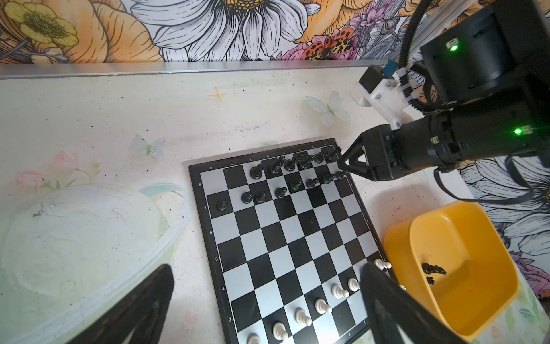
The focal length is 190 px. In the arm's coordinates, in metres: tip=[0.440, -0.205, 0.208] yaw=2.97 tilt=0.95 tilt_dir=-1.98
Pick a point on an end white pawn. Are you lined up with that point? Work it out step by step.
End white pawn: pixel (323, 308)
Where the gripper would land if lowered straight down: (223, 270)
Error right in the image ≈ 0.136 m
Error up in the image ≈ -0.046 m
Image right, in the arm's axes = (cos(yaw), sin(yaw)) = (cos(2.97), sin(2.97)) = (-0.985, 0.171)
Image up, in the arm's axes = (-sin(yaw), cos(yaw)) = (-0.171, -0.985)
Move = error right × image right + error up × image up = 0.136 × (-0.985, 0.171) + (-0.046) × (-0.171, -0.985) = (-0.126, 0.069) m
New position = tip + move = (0.440, -0.205) + (-0.126, 0.069) = (0.314, -0.136) m
Length of the move = √((-0.126)² + 0.069²) = 0.144 m
Lined up (within 0.02 m)? 0.144 ≥ 0.02, so no
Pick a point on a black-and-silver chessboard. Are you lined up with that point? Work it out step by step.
Black-and-silver chessboard: pixel (291, 245)
Where the gripper would land if lowered straight down: (223, 270)
Error right in the image ≈ 0.095 m
Error up in the image ≈ 0.029 m
Image right, in the arm's axes = (cos(yaw), sin(yaw)) = (cos(2.97), sin(2.97)) = (-0.985, 0.171)
Image up, in the arm's axes = (-sin(yaw), cos(yaw)) = (-0.171, -0.985)
Move = error right × image right + error up × image up = 0.095 × (-0.985, 0.171) + 0.029 × (-0.171, -0.985) = (-0.099, -0.012) m
New position = tip + move = (0.440, -0.205) + (-0.099, -0.012) = (0.341, -0.217) m
Length of the move = √((-0.099)² + (-0.012)²) = 0.100 m
Lined up (within 0.02 m)? 0.100 ≥ 0.02, so no
